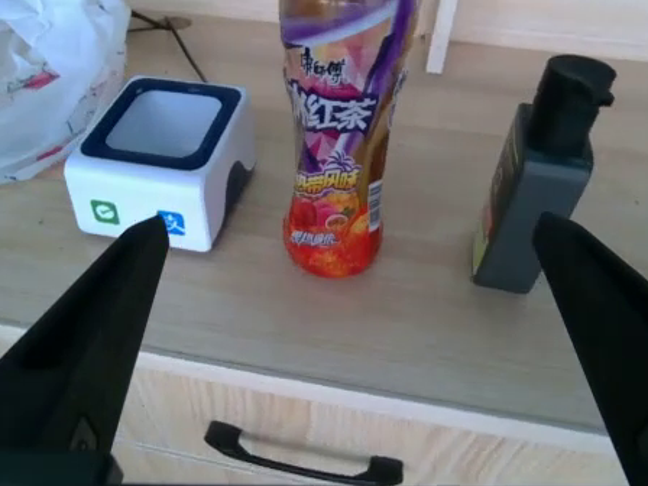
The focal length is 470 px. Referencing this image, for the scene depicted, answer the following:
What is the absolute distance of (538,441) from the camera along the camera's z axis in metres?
0.252

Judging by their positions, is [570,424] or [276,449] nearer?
[570,424]

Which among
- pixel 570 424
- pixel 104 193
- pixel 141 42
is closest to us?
pixel 570 424

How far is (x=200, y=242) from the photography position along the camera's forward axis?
30.5cm

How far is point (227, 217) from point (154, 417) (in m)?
0.149

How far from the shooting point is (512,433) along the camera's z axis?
251mm

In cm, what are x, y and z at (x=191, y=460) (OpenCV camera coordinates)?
(-10.7, 17.6, 37.9)

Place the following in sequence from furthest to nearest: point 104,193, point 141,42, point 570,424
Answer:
point 141,42
point 104,193
point 570,424

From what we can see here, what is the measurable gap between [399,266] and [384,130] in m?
0.109

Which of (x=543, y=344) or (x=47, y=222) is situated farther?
(x=47, y=222)

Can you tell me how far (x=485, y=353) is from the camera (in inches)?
10.91

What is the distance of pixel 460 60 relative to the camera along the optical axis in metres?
0.547

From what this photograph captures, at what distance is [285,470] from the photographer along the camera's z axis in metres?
0.325

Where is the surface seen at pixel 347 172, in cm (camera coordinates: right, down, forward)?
(1.2, -3.6, 24.9)

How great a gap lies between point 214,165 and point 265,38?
340 millimetres

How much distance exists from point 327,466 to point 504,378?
138 millimetres

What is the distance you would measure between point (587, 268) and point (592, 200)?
1.066ft

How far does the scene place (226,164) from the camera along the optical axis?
318 mm

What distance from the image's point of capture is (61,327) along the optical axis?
81mm

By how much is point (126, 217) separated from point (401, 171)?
0.216 meters

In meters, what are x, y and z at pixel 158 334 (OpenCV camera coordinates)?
(-0.097, 0.054, 0.277)

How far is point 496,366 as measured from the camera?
271 mm
